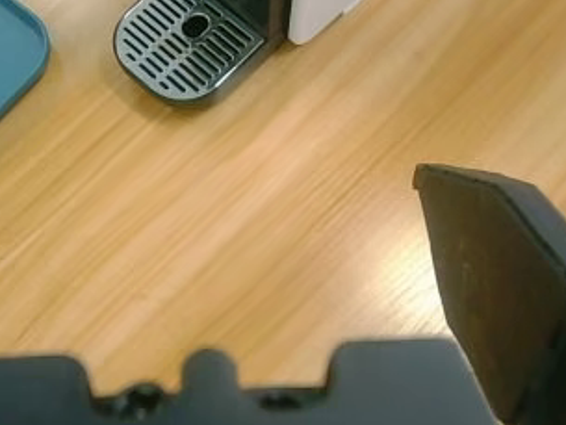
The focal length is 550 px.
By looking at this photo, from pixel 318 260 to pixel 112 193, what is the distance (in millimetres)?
138

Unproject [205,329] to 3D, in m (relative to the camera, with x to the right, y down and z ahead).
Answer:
(-0.046, 0.070, 0.323)

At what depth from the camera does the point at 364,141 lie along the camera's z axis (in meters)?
0.367

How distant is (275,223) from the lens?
1.137 ft

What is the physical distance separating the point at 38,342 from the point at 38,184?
10.2 centimetres

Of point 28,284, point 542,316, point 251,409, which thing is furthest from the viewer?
point 28,284

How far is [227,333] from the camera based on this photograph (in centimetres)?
32.3

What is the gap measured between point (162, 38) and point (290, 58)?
0.088 meters

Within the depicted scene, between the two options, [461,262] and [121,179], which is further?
[121,179]

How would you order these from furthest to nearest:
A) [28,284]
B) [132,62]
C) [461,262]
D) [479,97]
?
[479,97] → [132,62] → [28,284] → [461,262]

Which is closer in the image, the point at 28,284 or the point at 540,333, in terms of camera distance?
the point at 540,333

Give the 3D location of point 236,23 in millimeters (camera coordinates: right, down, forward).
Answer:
(-30, -122, 360)

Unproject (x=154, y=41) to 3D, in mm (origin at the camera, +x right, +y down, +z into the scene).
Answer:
(-83, -110, 352)

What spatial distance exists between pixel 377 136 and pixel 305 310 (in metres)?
0.123

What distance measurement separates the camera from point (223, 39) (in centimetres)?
35.5

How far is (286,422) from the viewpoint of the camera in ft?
0.167

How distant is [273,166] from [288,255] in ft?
0.195

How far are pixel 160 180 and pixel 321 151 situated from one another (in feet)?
0.347

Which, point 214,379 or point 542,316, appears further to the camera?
point 542,316

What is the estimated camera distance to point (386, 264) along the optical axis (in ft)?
1.127

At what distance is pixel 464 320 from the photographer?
107 mm

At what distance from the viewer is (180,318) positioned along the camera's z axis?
32.4 centimetres

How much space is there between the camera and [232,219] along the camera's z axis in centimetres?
34.6
